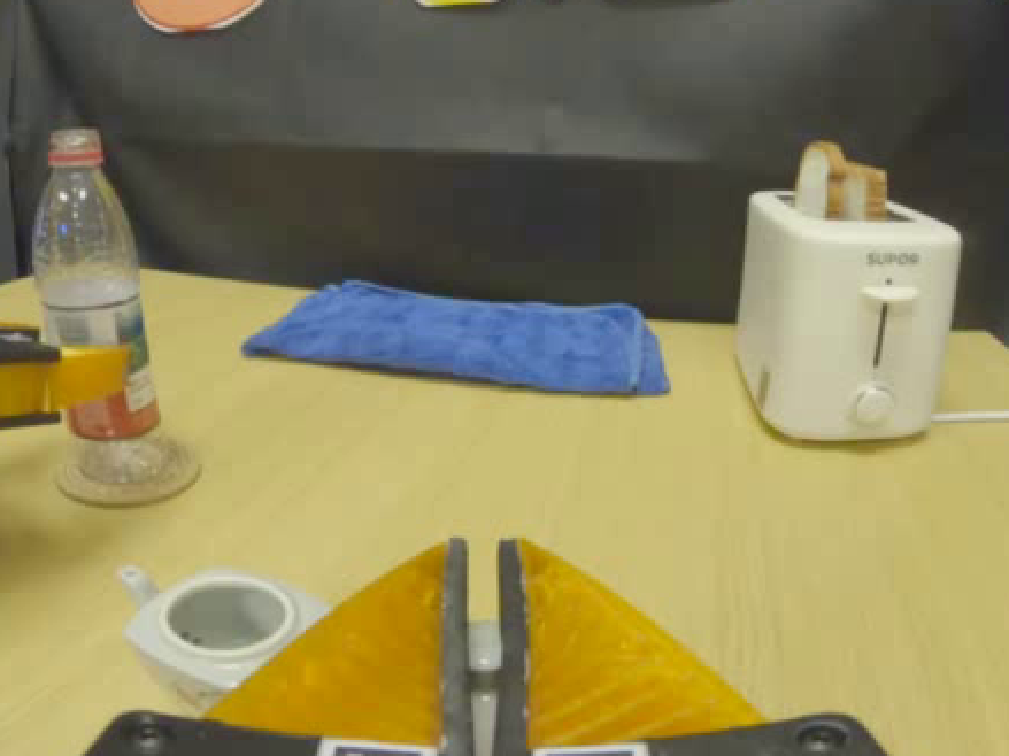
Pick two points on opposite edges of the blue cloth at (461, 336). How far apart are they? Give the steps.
Actual size ≈ 35.4 cm
Endpoints: (276, 321), (659, 353)
Size in the image = √((659 − 276)² + (353 − 321)²) = 384 px
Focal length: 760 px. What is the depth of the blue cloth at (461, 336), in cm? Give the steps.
Distance from the camera = focal length × actual size ÷ size in the image = 760 × 35.4 ÷ 384 = 70.1 cm
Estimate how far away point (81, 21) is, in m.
1.047
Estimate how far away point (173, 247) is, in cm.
104.3
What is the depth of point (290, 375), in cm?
61.5
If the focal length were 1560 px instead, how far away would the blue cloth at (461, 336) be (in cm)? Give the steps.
Distance from the camera = focal length × actual size ÷ size in the image = 1560 × 35.4 ÷ 384 = 143.8 cm
